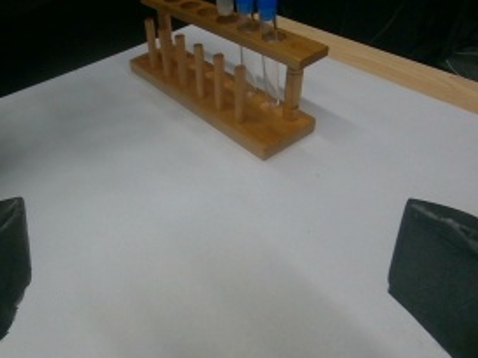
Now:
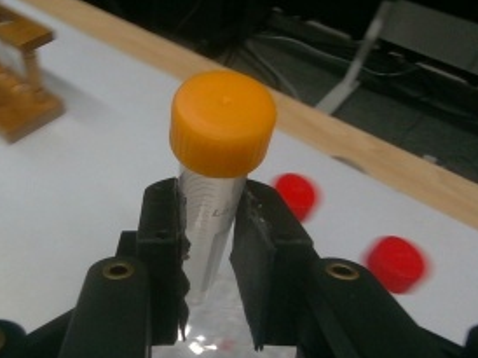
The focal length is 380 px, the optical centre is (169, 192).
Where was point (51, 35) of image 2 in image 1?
[326, 51]
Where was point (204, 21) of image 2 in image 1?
[397, 40]
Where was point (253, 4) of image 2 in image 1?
[463, 16]
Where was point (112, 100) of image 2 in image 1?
[362, 120]
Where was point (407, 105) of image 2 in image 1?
out of view
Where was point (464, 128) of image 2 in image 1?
out of view
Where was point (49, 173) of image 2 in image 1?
[309, 193]
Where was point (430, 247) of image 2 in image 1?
out of view
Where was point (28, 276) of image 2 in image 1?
[308, 300]
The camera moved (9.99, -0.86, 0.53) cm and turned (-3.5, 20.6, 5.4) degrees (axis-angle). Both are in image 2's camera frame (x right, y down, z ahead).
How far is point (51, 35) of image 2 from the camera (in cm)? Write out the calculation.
Match in image 1: (326, 51)
Lens distortion: small
Without the rotation = (326, 51) rotated by (3.5, -20.6, -5.4) degrees = (169, 28)
Shift in x = 169 − 51 = 118 px
Pixels from centre = 169 − 169 = 0 px
Depth = (focal length × move right − pixels from centre × move ahead) / shift = (380 × 9.99 − 0 × 0.53) / 118 = (3796.2 − 0) / 118 = 3796.2 / 118 = 32.2 cm
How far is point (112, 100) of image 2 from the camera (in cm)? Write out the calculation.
Match in image 1: (362, 120)
Lens distortion: small
Without the rotation = (362, 120) rotated by (3.5, -20.6, -5.4) degrees = (205, 94)
Shift in x = 205 − 112 = 93 px
Pixels from centre = 205 − 169 = 36 px
Depth = (focal length × move right − pixels from centre × move ahead) / shift = (380 × 9.99 − 36 × 0.53) / 93 = (3796.2 − 19.08) / 93 = 3777.12 / 93 = 40.6 cm
